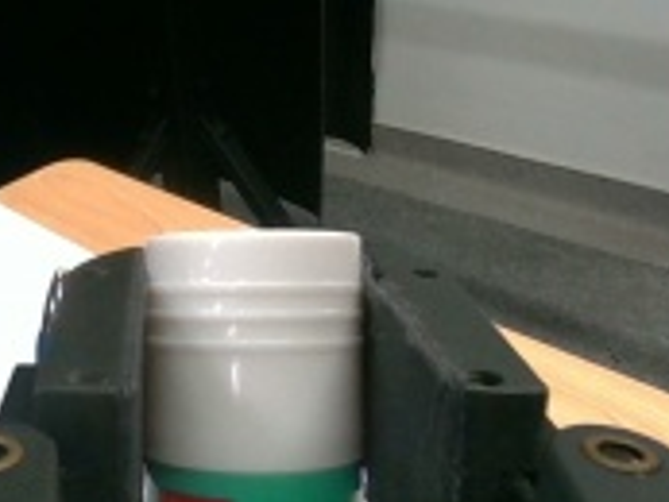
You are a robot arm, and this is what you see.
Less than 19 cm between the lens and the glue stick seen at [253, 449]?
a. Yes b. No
a
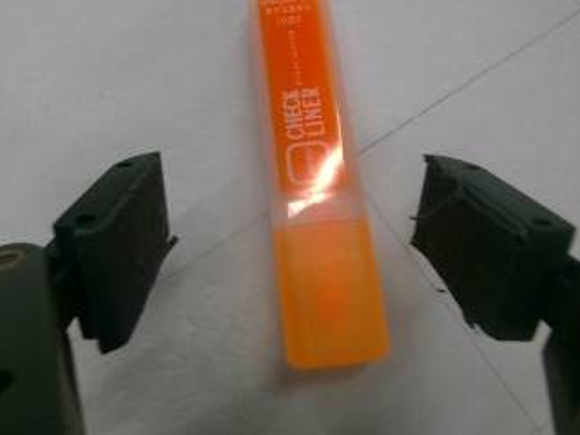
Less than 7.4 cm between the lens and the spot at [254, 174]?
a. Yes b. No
b
